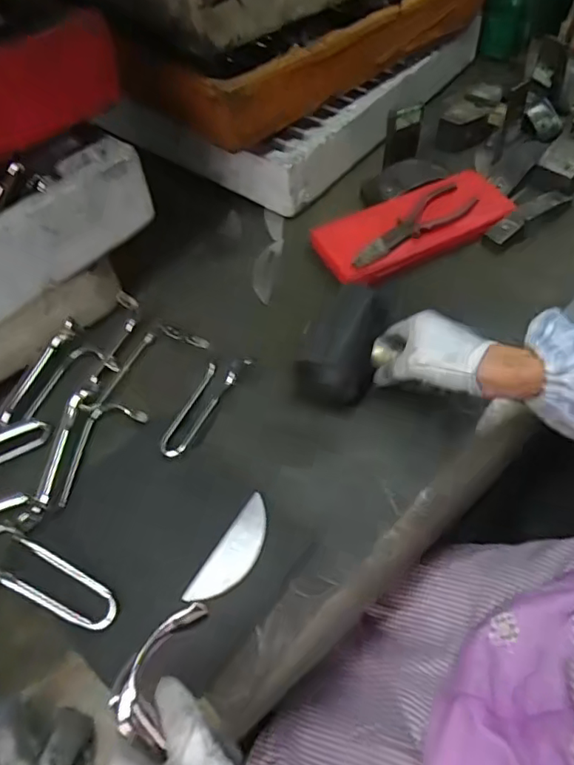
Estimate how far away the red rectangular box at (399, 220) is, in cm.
70.2
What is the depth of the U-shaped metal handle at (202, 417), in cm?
55.6
